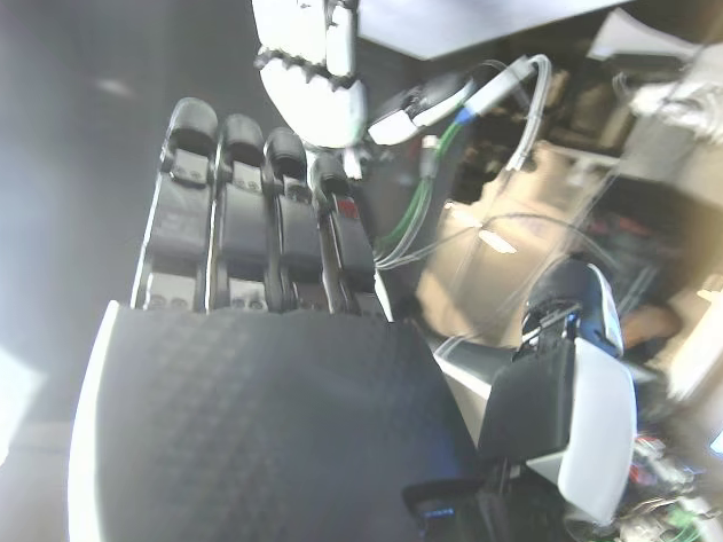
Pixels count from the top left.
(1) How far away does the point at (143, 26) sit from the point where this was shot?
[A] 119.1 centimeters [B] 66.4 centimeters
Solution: [B]
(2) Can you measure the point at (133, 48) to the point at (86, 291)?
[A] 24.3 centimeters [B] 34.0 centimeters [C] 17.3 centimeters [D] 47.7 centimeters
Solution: [D]
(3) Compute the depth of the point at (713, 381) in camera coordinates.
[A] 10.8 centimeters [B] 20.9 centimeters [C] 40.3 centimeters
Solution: [C]
